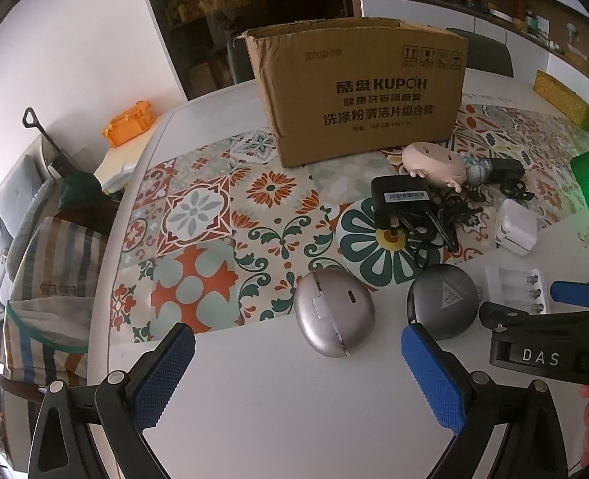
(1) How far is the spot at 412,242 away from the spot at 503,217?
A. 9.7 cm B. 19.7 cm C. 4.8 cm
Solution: A
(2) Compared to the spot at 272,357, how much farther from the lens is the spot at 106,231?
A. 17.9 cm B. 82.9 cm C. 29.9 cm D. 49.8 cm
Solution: A
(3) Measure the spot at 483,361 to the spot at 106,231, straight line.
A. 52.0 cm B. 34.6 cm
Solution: A
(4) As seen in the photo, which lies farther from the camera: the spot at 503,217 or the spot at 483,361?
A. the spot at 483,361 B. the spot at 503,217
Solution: B
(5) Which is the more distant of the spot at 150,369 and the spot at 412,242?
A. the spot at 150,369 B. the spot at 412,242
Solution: B
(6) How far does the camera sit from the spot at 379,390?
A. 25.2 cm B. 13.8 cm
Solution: B
